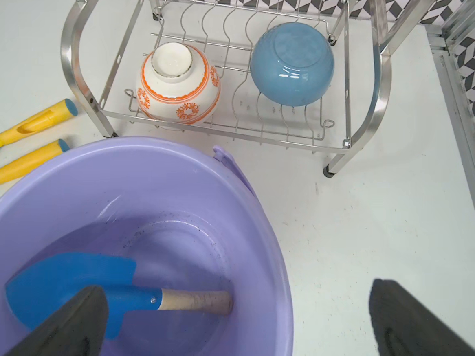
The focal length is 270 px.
Question: For a person standing where the camera is and facing the same way, which hand, left or right, is farther from the light blue spade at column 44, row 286?
Answer: right

Question: With 12 o'clock as straight ahead, which is closer to the direction of the light blue spade for a viewer at the camera looking where it looks: 3 o'clock or 9 o'clock?
Answer: 9 o'clock

